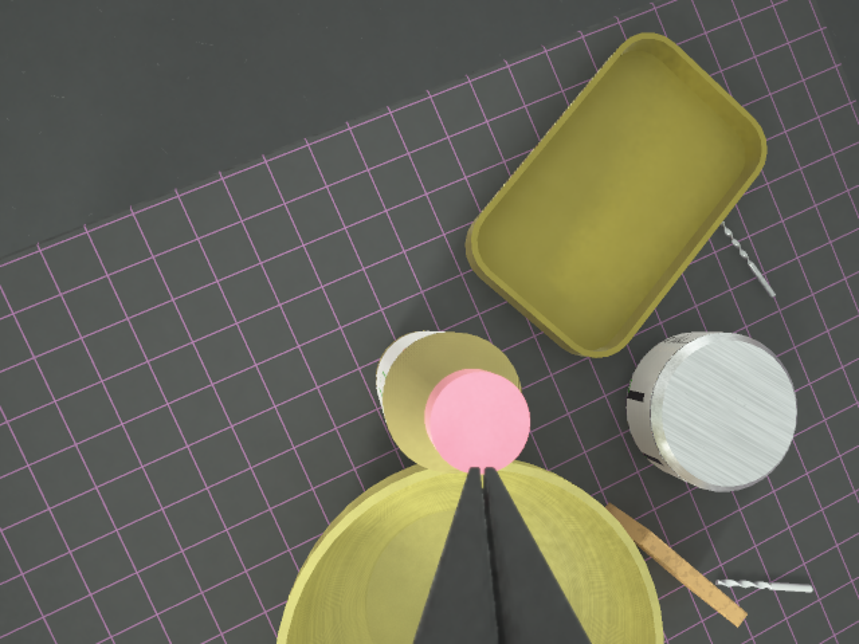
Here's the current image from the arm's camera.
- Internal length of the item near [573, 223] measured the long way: 0.16 meters
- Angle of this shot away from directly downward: 7°
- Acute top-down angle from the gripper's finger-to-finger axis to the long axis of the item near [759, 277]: 52°
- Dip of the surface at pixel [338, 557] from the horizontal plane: 46°
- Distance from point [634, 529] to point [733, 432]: 0.07 meters
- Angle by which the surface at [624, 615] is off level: 70°
